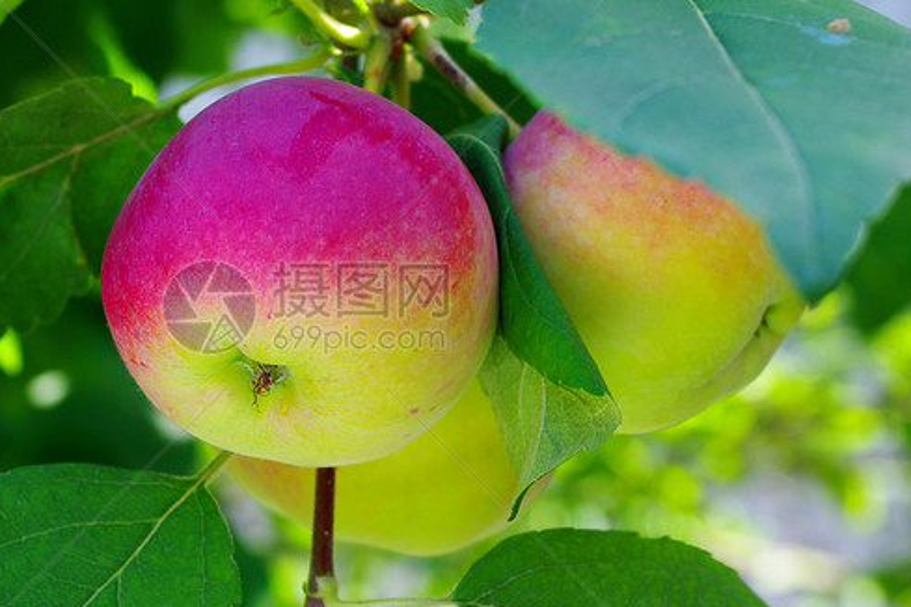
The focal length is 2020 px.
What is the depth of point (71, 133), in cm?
35.0
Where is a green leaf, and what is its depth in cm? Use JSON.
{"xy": [747, 86], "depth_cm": 24.4}
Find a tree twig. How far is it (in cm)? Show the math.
Position in the image: (457, 75)
Edge pixels: (412, 32), (516, 133)
Size in the image = √((516 − 412)² + (133 − 32)²) = 145 px
Real size ≈ 2.4 cm
Distance = focal length × real size / size in the image = 2020 × 2.4 / 145 = 33.4 cm
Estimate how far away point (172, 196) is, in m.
0.301
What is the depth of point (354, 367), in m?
0.294
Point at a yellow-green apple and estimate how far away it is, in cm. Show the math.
Position in the image: (302, 274)
Edge pixels: (101, 289), (496, 263)
Size in the image = √((496 − 101)² + (289 − 263)²) = 396 px
Real size ≈ 5.8 cm
Distance = focal length × real size / size in the image = 2020 × 5.8 / 396 = 29.6 cm
